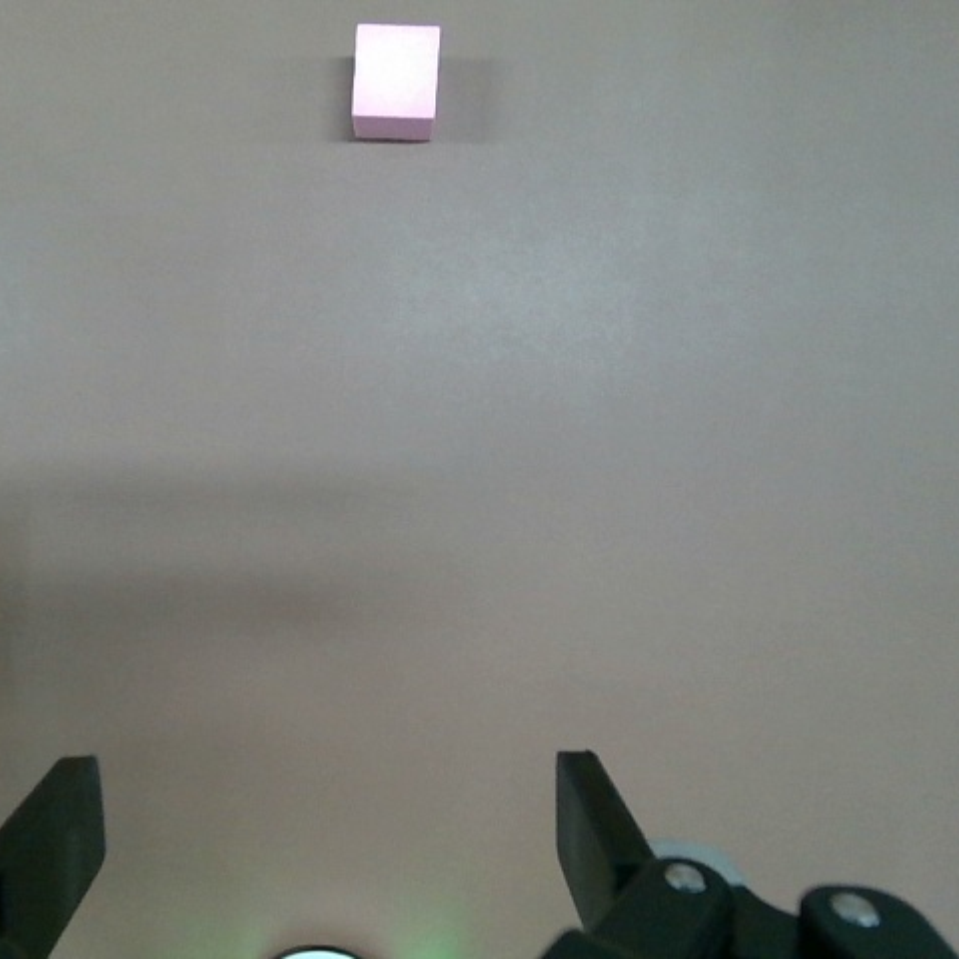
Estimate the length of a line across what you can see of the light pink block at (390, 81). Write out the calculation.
Real size ≈ 5.7 cm
Edge pixels: (355, 80), (437, 84)
Size in pixels = √((437 - 355)² + (84 - 80)²) = 82 px
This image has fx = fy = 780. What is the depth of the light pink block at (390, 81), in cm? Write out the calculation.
Distance from the camera = focal length × real size / size in pixels = 780 × 5.7 / 82 = 54.2 cm
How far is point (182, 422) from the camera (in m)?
0.644
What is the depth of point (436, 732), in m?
0.680
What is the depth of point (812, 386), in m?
0.624
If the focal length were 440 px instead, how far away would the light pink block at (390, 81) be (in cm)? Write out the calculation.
Distance from the camera = focal length × real size / size in pixels = 440 × 5.7 / 82 = 30.6 cm
